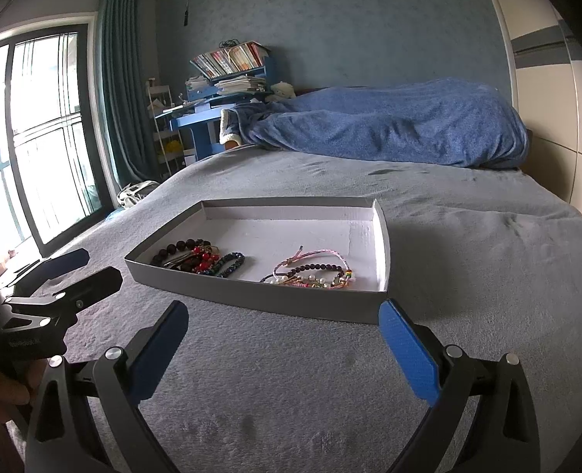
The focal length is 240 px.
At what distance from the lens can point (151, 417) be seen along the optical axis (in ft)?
0.355

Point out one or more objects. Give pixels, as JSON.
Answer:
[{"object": "window", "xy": [40, 131]}]

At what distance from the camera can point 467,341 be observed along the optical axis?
5.54 inches

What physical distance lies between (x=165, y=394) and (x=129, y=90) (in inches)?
89.62

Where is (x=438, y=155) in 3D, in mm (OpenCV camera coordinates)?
(549, -301, 727)

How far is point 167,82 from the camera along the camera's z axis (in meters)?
1.745

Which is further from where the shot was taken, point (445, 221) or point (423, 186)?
point (423, 186)

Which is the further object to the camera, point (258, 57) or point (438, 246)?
point (258, 57)

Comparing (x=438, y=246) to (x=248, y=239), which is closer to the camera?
(x=438, y=246)

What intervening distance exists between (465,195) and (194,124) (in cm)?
176.7

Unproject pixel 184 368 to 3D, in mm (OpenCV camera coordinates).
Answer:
(-82, 103, 152)

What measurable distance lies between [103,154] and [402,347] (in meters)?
2.258

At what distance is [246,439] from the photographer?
0.339 ft

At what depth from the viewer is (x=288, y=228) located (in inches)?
13.53

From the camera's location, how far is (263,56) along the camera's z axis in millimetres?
1369

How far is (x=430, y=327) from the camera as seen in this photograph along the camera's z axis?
164 millimetres

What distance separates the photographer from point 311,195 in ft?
1.567

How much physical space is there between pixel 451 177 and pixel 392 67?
4.210 ft
